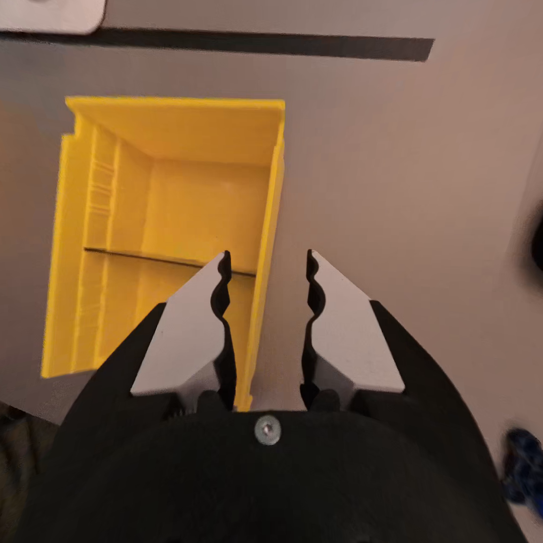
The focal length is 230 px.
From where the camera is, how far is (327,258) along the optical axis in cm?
27.7

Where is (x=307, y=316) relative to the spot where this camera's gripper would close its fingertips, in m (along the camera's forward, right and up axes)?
(0.132, 0.046, -0.070)

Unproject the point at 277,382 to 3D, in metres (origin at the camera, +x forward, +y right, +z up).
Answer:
(0.295, 0.007, -0.144)

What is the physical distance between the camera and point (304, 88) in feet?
0.901

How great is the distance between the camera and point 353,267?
0.893 feet

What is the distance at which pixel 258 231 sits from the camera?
0.288 metres

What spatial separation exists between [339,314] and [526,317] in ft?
1.085

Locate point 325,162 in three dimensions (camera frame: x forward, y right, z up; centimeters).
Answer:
(27.3, 6.5, 13.0)

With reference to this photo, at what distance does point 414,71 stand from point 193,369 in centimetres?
36.0

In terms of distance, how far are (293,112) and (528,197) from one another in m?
0.289

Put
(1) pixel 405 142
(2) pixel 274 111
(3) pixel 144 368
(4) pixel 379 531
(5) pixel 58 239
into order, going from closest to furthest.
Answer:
(4) pixel 379 531 < (3) pixel 144 368 < (2) pixel 274 111 < (5) pixel 58 239 < (1) pixel 405 142

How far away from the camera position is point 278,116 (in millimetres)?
188

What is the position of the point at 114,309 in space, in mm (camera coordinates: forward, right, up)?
(292, -201, -49)

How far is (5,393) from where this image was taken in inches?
14.91

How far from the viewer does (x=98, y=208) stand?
25.5 cm

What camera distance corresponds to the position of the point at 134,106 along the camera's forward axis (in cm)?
20.6

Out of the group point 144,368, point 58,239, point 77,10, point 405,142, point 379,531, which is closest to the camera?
point 379,531

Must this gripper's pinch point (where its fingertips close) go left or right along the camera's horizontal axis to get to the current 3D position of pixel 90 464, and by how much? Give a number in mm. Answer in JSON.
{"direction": "left", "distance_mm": 37}

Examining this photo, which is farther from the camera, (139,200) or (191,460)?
(139,200)

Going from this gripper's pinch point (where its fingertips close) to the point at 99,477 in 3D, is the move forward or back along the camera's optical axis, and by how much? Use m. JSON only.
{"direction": "back", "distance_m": 0.109}

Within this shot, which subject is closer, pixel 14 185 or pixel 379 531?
pixel 379 531

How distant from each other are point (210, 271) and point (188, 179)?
9.64 inches

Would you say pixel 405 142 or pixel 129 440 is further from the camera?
pixel 405 142

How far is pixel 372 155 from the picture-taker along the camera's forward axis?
264 mm

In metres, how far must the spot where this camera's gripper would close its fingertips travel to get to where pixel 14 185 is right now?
0.471

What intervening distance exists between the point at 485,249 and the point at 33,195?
61.8 centimetres

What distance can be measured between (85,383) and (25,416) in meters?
0.210
